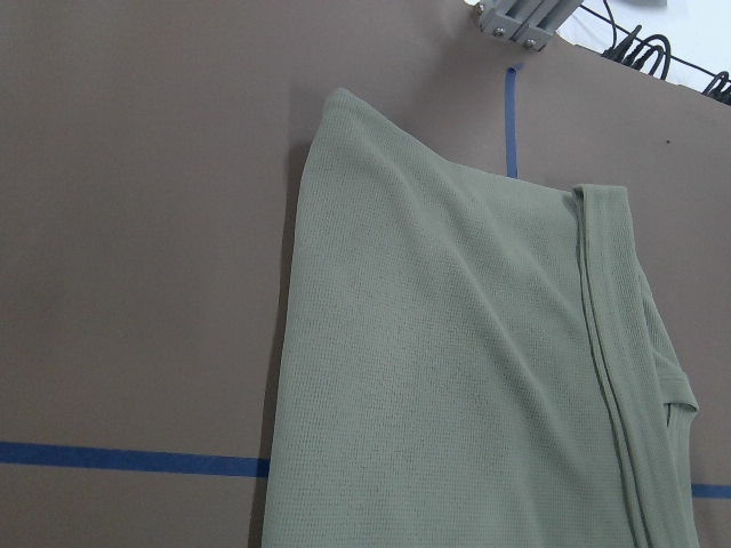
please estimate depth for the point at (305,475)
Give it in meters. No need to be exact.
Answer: About 0.30 meters
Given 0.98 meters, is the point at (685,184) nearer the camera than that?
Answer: Yes
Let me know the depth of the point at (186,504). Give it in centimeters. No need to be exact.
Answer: About 28 centimeters
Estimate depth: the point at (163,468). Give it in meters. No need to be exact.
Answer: About 0.28 meters
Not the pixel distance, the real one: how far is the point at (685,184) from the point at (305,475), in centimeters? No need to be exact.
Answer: About 46 centimeters
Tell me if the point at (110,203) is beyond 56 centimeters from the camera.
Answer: No
